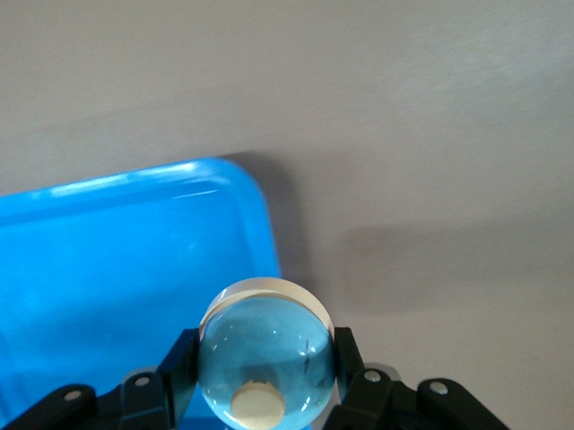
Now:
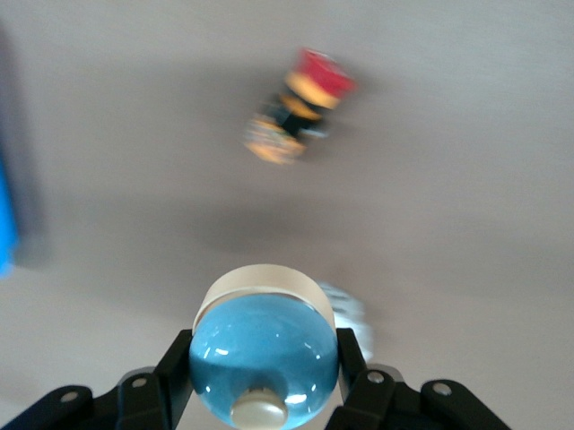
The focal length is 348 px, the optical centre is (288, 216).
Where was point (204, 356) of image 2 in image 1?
moved
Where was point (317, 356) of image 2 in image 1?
moved
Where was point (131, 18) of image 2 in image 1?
[469, 110]
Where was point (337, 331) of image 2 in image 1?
on the gripper
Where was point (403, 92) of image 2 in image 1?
out of view
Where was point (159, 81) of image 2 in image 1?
[510, 175]
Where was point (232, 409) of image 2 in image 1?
moved
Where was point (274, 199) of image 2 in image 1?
out of view
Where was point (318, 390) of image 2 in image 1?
moved
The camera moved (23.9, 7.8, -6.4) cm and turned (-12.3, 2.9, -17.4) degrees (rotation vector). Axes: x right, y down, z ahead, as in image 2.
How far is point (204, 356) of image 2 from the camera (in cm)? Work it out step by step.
In image 1: it moved, so can't triangulate
Estimated depth ≈ 12.3 cm
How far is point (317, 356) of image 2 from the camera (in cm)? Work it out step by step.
In image 1: it moved, so can't triangulate
Estimated depth ≈ 12.1 cm
